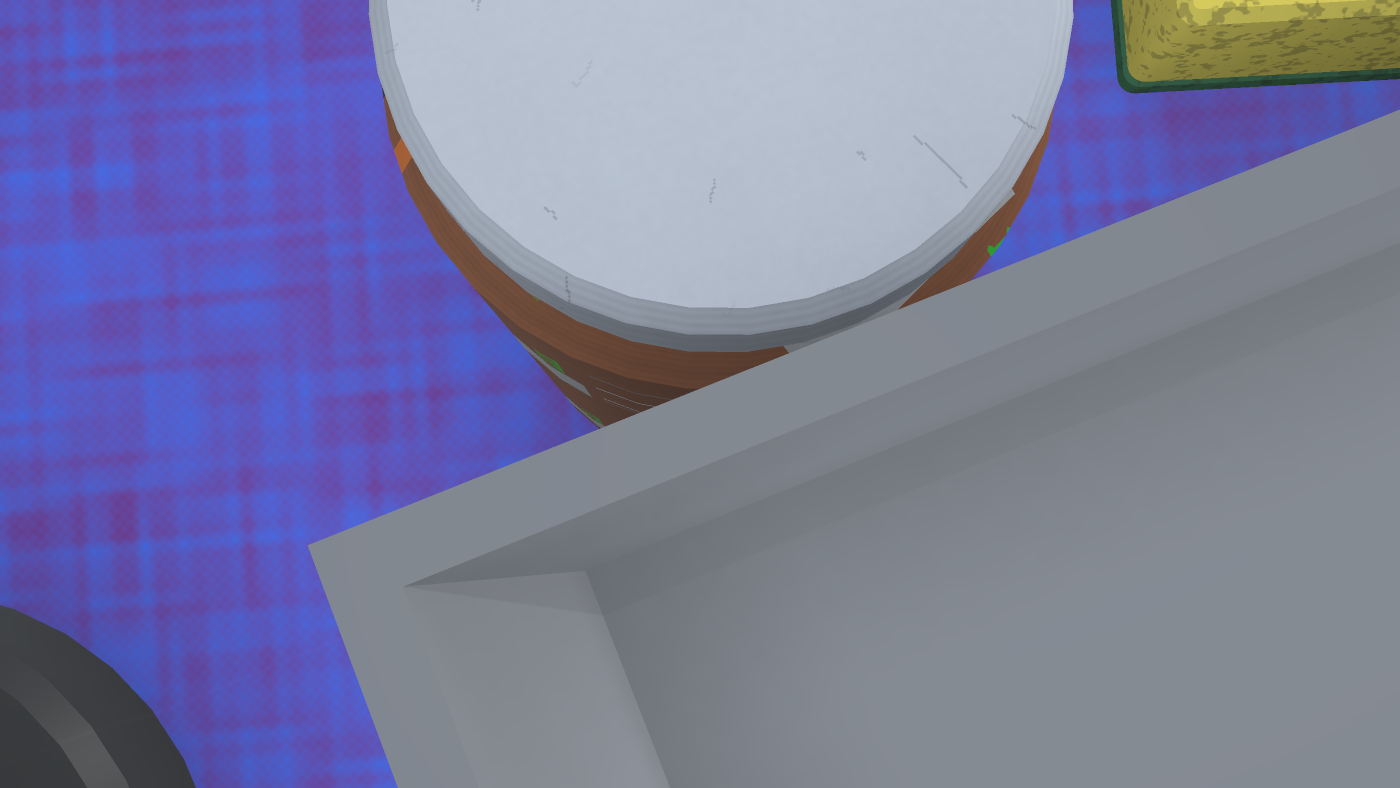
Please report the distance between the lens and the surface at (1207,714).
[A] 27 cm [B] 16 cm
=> A
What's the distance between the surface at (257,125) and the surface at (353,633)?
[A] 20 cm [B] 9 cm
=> A
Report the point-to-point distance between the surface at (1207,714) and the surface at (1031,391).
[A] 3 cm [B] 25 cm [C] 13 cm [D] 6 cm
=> D
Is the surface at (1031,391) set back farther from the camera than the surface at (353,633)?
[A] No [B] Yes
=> B
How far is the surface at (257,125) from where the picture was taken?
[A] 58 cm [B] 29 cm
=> B
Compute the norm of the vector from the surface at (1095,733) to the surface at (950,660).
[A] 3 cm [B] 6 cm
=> A
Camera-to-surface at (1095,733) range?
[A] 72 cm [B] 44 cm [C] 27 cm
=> C
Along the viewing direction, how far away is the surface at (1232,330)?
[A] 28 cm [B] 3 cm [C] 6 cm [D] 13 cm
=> A
